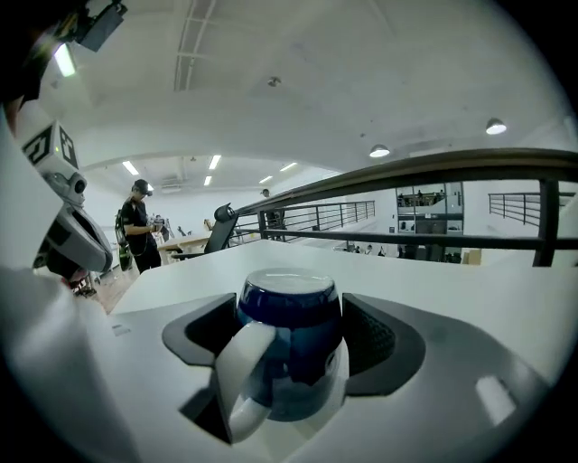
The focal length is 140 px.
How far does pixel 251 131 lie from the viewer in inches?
90.57

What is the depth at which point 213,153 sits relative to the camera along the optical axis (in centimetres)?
208.6

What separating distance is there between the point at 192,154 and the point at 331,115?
128.69 inches

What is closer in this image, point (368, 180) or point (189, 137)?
point (368, 180)

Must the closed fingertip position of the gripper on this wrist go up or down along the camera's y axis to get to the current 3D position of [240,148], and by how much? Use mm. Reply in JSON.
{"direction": "up", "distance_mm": 1611}

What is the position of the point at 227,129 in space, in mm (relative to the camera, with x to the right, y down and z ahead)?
(-1131, -1827, 2048)

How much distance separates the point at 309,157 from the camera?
3291 mm

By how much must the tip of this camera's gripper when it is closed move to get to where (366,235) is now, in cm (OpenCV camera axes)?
(28.8, -3.0, 34.9)

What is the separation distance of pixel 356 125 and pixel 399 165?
13.740 feet

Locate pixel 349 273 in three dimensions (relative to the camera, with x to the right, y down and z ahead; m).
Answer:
(0.124, 0.091, 0.260)

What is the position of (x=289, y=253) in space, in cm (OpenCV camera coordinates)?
(0.2, 8.2, 45.4)

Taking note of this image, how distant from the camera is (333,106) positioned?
2456 mm

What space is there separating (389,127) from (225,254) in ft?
16.931

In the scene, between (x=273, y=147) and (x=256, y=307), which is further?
(x=273, y=147)

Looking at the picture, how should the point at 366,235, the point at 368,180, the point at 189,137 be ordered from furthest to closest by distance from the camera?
the point at 189,137 > the point at 366,235 > the point at 368,180

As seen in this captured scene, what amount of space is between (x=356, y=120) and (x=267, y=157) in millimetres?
2664

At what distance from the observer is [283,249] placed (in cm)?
52.2

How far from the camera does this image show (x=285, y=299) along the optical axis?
0.079 metres

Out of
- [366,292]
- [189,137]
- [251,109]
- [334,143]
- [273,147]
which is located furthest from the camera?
[334,143]

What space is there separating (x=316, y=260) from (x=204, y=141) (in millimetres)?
2726

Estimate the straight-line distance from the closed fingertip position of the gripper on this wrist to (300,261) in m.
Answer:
0.265

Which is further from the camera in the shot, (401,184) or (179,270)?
(179,270)

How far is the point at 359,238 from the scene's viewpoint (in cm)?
47.6

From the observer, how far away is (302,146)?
304.3cm

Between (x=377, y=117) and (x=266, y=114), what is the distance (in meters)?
2.893

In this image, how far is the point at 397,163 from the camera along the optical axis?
0.311 meters

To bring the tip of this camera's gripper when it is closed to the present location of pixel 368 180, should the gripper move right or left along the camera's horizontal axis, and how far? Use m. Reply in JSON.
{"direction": "right", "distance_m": 0.261}
